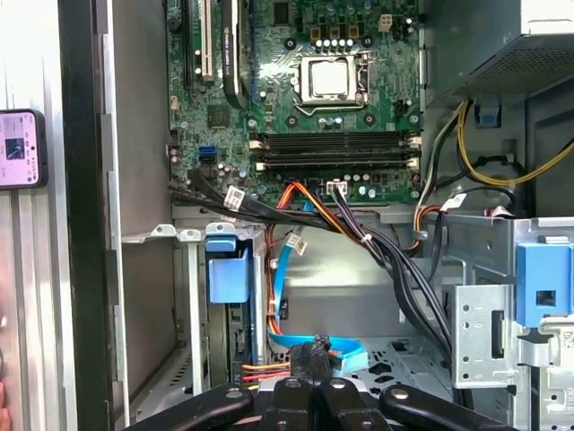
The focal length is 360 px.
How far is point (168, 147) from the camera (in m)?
0.33
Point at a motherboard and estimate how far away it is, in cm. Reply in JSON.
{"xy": [290, 90], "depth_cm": 34.5}
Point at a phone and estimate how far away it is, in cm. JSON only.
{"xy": [22, 126], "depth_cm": 35.5}
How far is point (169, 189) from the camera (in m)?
0.34
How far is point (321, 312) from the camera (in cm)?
37.0
